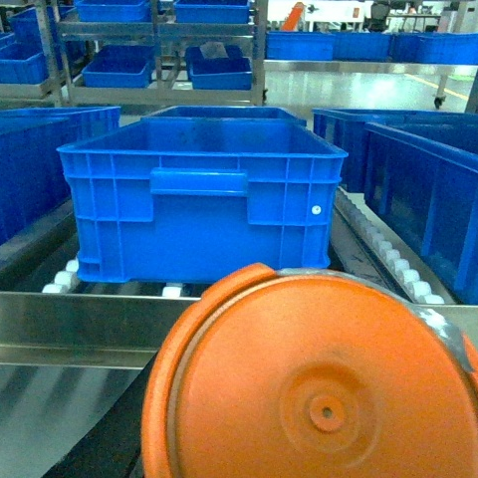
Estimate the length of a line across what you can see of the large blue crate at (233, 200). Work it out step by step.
Real span ≈ 29.5 cm
Endpoints: (72, 199), (332, 201)
Span in the image = √((332 - 72)² + (201 - 199)²) = 260 px
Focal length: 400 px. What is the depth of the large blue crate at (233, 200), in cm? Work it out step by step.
Depth = focal length · real span / span in the image = 400 · 29.5 / 260 = 45.4 cm
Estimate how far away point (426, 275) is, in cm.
60.9
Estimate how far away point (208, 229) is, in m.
0.46
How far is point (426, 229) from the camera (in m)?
0.55
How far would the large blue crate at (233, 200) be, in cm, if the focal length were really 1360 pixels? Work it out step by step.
Depth = focal length · real span / span in the image = 1360 · 29.5 / 260 = 154.3 cm
